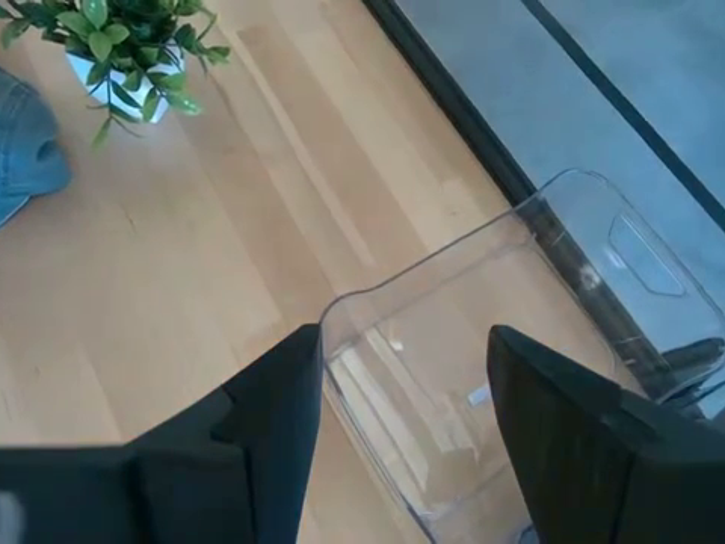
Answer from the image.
**What distance separates the point at [59, 129] from the camera? Give it in meters. A rough figure will do. Format: JSON**
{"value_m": 0.44}

**I'd like the distance from the camera to the point at [687, 209]. Give it in meters. A rough figure will do. Format: JSON**
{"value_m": 1.66}

**What's farther from the viewpoint: the point at [252, 402] or the point at [237, 32]? Format: JSON**
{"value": "point at [237, 32]"}

